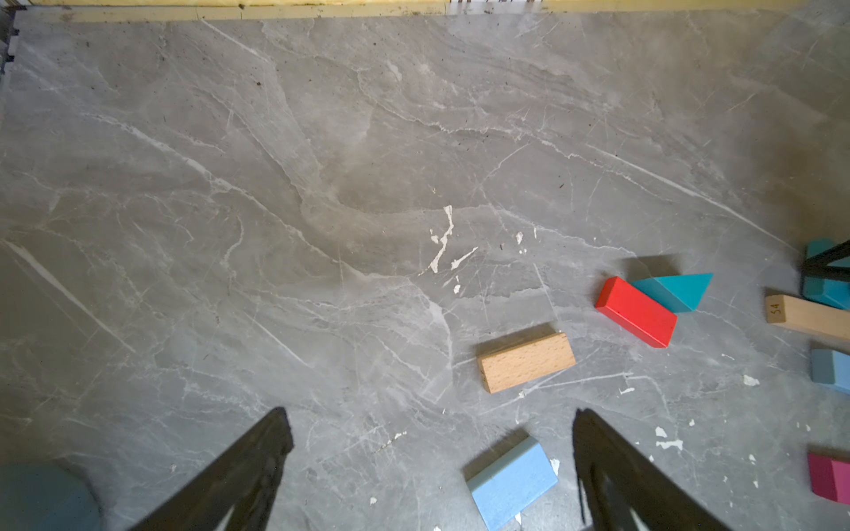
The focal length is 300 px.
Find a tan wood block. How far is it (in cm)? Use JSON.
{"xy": [515, 366], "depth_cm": 22.9}
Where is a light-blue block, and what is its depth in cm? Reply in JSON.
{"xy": [509, 485], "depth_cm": 20.8}
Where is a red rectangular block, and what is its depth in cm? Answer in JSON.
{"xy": [633, 310], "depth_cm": 24.9}
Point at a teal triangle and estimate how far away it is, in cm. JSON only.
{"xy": [686, 286], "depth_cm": 24.3}
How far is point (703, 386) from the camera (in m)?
0.254
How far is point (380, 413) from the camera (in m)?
0.224
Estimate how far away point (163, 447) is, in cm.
20.4
